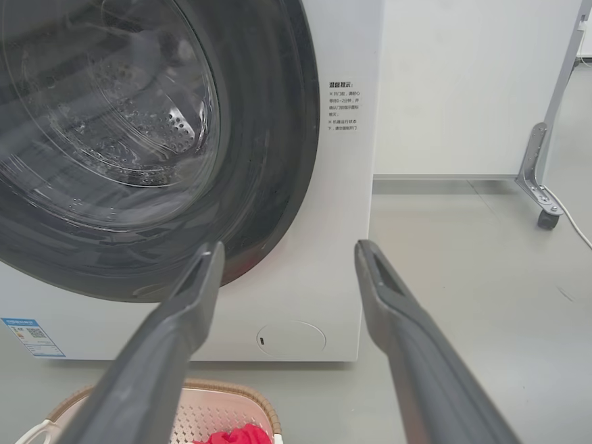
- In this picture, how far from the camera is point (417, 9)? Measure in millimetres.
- The distance from the camera to point (417, 9) is 816mm.
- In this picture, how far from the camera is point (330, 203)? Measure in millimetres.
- The distance from the camera to point (330, 203) is 403mm.
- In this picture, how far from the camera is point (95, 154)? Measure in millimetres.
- The distance from the camera to point (95, 154) is 425mm.
